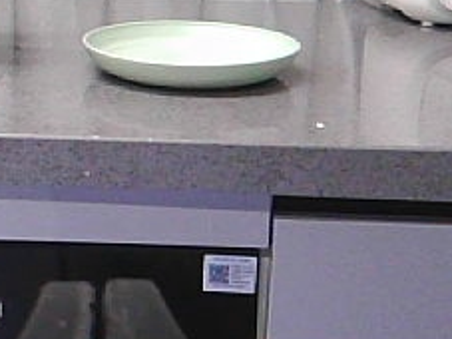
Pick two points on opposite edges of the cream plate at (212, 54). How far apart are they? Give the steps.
True span ≈ 17.7 cm
Opposite edges: (90, 54), (295, 54)
Span in pixels = 295 - 90 = 205 px
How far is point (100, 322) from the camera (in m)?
0.100
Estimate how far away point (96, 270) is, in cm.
76.1
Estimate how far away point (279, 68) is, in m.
0.848
